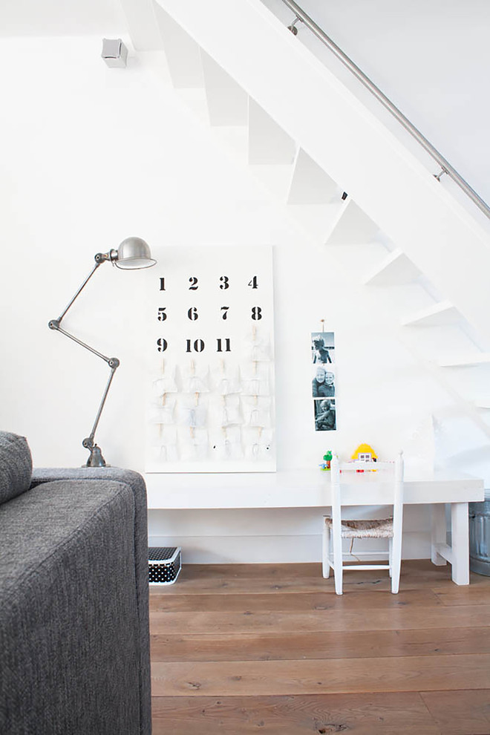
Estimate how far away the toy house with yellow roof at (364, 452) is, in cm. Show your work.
Edge pixels: (350, 457), (377, 457)
Real size: about 14.6 cm
Size in the image = 377 - 350 = 27 px
Focal length: about 570 px
Depth = focal length * real size / size in the image = 570 * 14.6 / 27 = 308.2 cm
